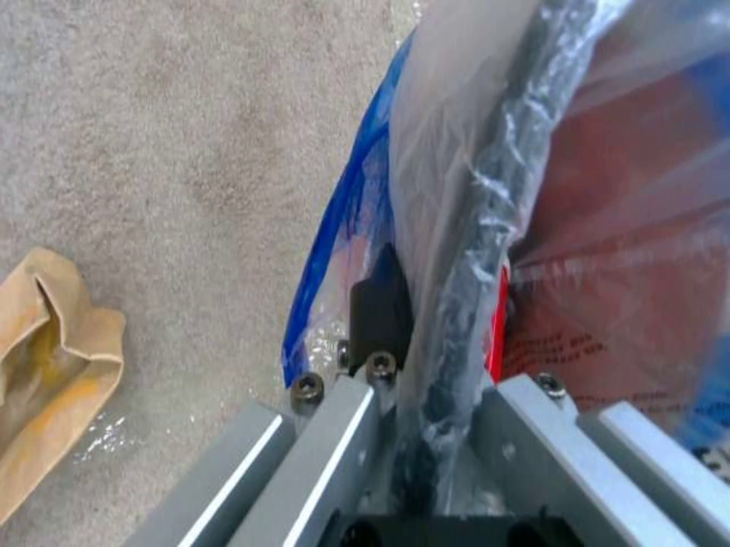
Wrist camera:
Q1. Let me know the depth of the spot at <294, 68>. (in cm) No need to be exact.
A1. 41

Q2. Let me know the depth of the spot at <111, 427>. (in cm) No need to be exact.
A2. 36

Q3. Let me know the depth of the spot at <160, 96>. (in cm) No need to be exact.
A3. 36

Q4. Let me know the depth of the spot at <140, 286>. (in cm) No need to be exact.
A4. 36

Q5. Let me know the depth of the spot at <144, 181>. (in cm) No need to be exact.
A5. 36

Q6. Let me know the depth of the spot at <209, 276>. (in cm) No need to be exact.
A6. 38

